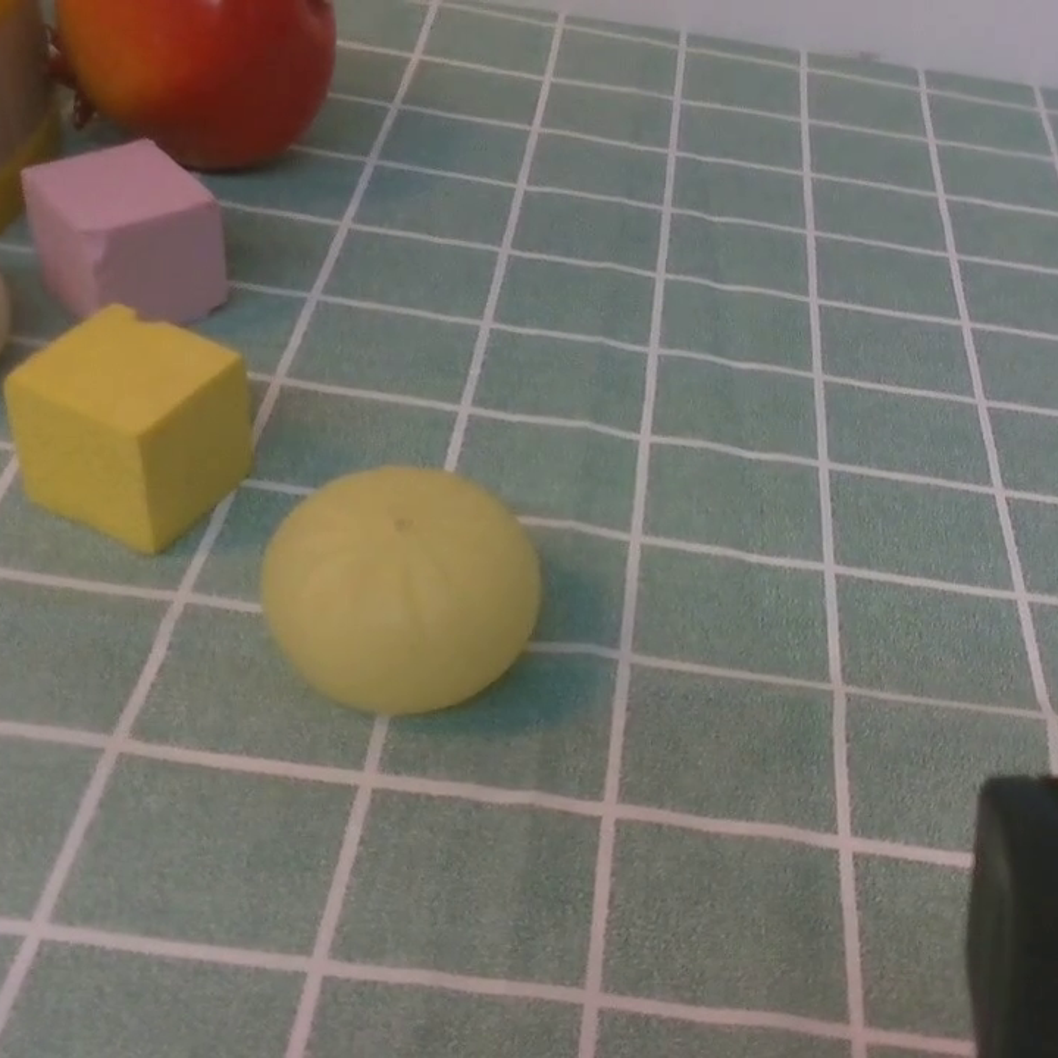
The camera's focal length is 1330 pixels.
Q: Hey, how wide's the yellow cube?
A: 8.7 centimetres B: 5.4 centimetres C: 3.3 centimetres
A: B
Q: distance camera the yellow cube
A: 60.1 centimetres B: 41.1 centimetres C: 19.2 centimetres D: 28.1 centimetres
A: D
